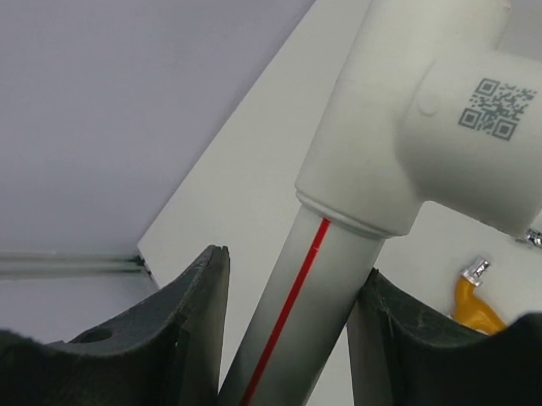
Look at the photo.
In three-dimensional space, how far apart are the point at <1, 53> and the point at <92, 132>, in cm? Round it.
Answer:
14
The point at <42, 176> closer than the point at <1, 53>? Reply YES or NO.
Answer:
NO
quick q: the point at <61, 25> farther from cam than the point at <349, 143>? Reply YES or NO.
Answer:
YES
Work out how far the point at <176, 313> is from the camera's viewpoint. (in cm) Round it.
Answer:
9
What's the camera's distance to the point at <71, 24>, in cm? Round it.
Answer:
45
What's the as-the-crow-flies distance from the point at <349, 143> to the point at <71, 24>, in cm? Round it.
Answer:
46
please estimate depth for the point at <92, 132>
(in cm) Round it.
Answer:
56
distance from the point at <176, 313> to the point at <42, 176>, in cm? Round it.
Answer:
56
